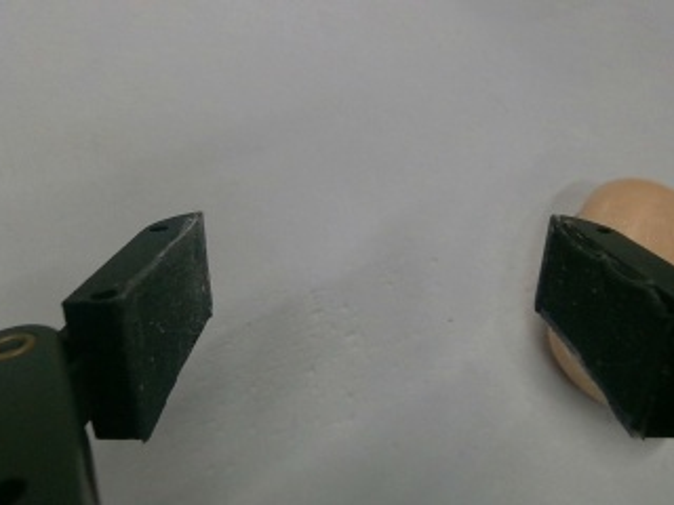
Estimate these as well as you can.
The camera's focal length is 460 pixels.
[request] What's the distance to the spot at column 660, row 449 from the camera position? Round it.
[reply] Roughly 0.14 metres from the viewpoint.
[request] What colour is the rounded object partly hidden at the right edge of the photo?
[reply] It is a light orange-tan colour.
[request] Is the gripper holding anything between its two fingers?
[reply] No, nothing.
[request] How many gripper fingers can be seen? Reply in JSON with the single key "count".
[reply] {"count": 2}
